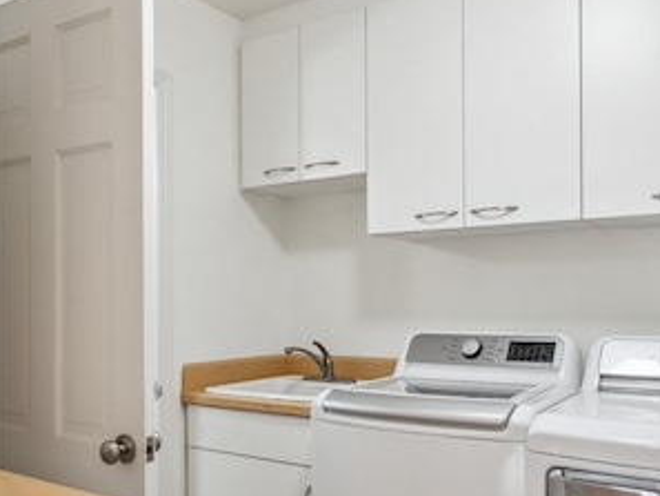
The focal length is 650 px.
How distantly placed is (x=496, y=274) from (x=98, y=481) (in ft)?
5.02

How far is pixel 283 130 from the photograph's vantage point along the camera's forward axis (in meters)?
2.67

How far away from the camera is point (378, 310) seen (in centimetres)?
267

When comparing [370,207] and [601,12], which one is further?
[370,207]

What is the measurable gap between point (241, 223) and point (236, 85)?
599 millimetres

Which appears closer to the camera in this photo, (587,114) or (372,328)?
(587,114)

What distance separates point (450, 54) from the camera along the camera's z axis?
7.32 ft

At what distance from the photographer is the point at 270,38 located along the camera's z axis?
273 centimetres

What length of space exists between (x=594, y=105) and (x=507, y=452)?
1067 mm

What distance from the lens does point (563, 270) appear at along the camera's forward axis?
89.3 inches

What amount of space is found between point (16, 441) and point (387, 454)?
1008mm

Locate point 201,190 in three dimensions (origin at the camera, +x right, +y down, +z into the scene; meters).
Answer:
(-0.51, -0.22, 2.65)

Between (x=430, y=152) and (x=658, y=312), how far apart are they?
921 mm

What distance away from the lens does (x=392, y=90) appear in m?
2.35

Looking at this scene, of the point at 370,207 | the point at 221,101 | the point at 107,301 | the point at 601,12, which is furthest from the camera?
the point at 221,101

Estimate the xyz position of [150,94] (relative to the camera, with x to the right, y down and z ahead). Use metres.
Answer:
(-0.41, -0.35, 1.56)

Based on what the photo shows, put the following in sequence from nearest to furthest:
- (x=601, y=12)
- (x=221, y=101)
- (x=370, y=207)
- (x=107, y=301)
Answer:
(x=107, y=301)
(x=601, y=12)
(x=370, y=207)
(x=221, y=101)

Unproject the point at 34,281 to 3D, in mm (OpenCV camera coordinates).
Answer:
(-789, 95, 1766)

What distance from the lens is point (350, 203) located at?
2797 mm

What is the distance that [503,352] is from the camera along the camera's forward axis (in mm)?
2163

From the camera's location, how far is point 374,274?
2.69m

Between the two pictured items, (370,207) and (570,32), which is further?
(370,207)

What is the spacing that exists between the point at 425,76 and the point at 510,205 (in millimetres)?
549
